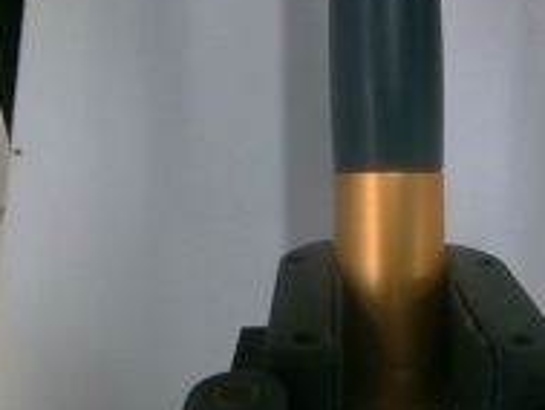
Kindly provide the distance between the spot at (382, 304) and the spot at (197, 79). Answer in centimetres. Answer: 10.9 centimetres
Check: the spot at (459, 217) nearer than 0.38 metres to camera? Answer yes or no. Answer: yes
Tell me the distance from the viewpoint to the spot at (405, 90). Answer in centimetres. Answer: 8.0 centimetres
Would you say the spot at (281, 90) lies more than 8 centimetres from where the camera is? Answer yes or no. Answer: yes
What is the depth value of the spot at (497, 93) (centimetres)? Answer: 15.5 centimetres
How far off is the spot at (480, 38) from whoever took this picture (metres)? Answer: 0.159 metres
